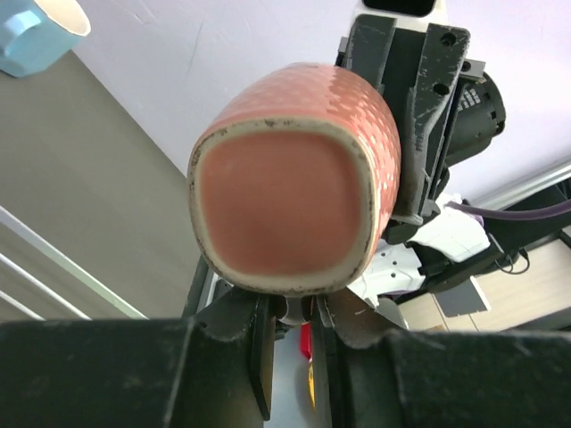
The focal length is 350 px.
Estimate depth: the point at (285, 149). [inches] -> It's 3.1 in away.
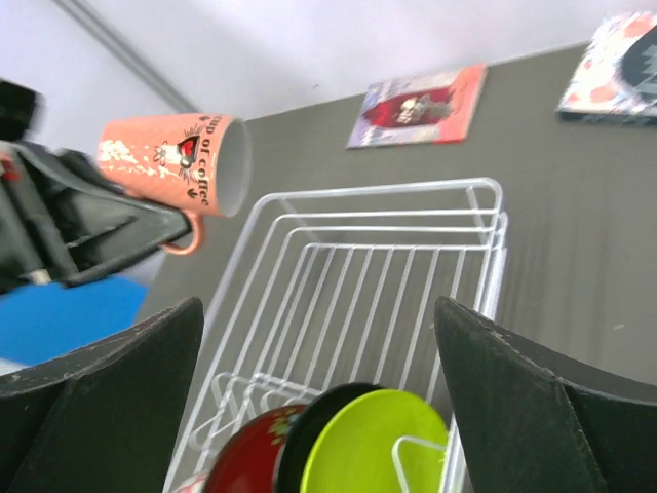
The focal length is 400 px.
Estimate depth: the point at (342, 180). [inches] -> It's 25.0 in away.
